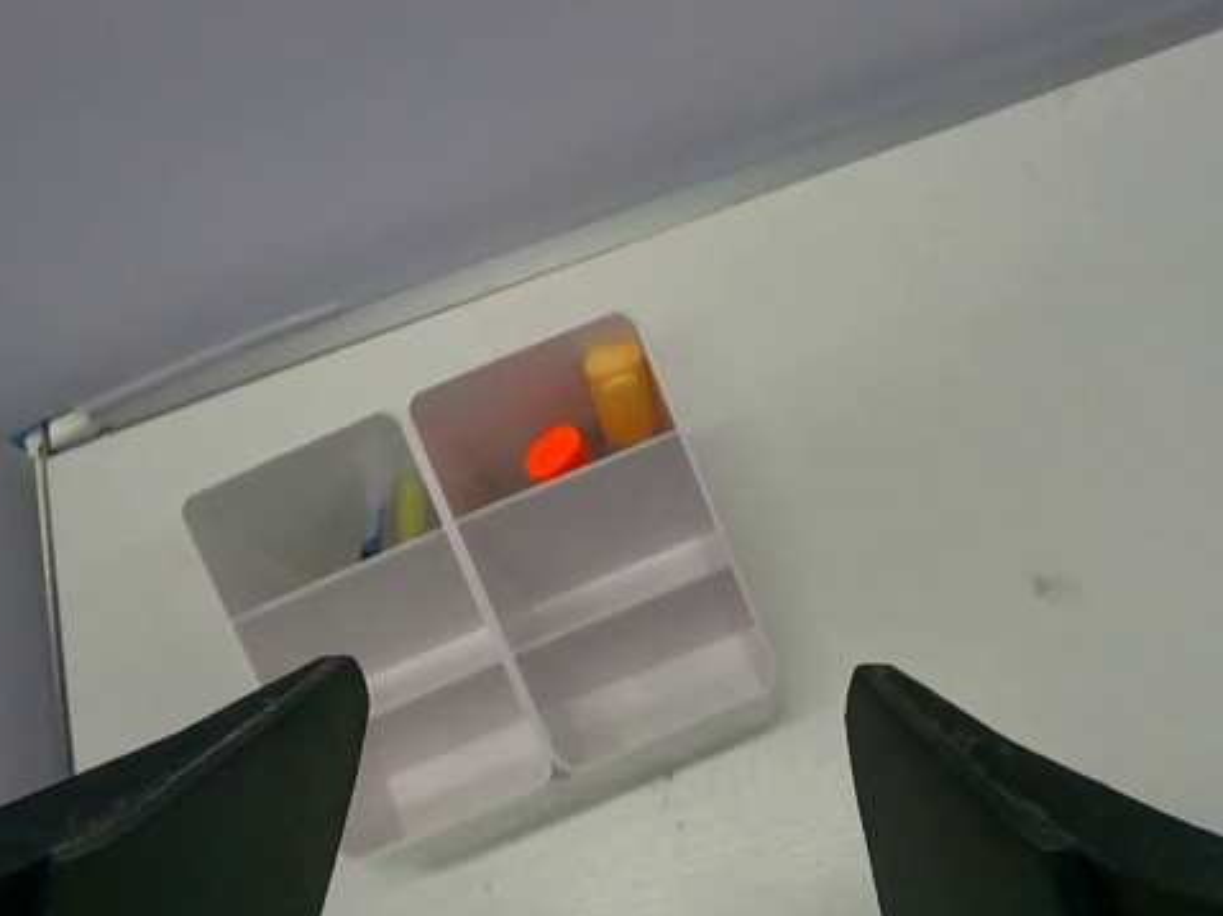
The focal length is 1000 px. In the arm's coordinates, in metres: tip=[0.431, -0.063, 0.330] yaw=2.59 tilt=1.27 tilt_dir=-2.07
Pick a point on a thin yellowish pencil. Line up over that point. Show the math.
Thin yellowish pencil: pixel (413, 505)
Where the gripper would land: (740, 871)
Error right in the image ≈ -0.123 m
Error up in the image ≈ 0.135 m
Image right, in the arm's axes = (cos(yaw), sin(yaw)) = (cos(2.59), sin(2.59)) = (-0.852, 0.524)
Image up, in the arm's axes = (-sin(yaw), cos(yaw)) = (-0.524, -0.852)
Move = error right × image right + error up × image up = -0.123 × (-0.852, 0.524) + 0.135 × (-0.524, -0.852) = (0.034, -0.179) m
Target = tip + move = (0.431, -0.063) + (0.034, -0.179) = (0.465, -0.242) m
Distance to move = √(0.034² + (-0.179)²) = 0.182 m
Lined up before moving (within 0.02 m)? 0.182 ≥ 0.02, so no
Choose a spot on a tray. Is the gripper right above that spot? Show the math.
Tray: pixel (730, 676)
Where the gripper would land: (740, 871)
Error right in the image ≈ -0.001 m
Error up in the image ≈ 0.086 m
Image right, in the arm's axes = (cos(yaw), sin(yaw)) = (cos(2.59), sin(2.59)) = (-0.852, 0.524)
Image up, in the arm's axes = (-sin(yaw), cos(yaw)) = (-0.524, -0.852)
Move = error right × image right + error up × image up = -0.001 × (-0.852, 0.524) + 0.086 × (-0.524, -0.852) = (-0.044, -0.074) m
Target = tip + move = (0.431, -0.063) + (-0.044, -0.074) = (0.387, -0.137) m
Distance to move = √((-0.044)² + (-0.074)²) = 0.086 m
Lined up (within 0.02 m)? 0.086 ≥ 0.02, so no
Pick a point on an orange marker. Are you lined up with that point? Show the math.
Orange marker: pixel (559, 451)
Where the gripper would land: (740, 871)
Error right in the image ≈ -0.065 m
Error up in the image ≈ 0.162 m
Image right, in the arm's axes = (cos(yaw), sin(yaw)) = (cos(2.59), sin(2.59)) = (-0.852, 0.524)
Image up, in the arm's axes = (-sin(yaw), cos(yaw)) = (-0.524, -0.852)
Move = error right × image right + error up × image up = -0.065 × (-0.852, 0.524) + 0.162 × (-0.524, -0.852) = (-0.030, -0.172) m
Target = tip + move = (0.431, -0.063) + (-0.030, -0.172) = (0.401, -0.235) m
Distance to move = √((-0.030)² + (-0.172)²) = 0.175 m
Lined up (within 0.02 m)? 0.175 ≥ 0.02, so no
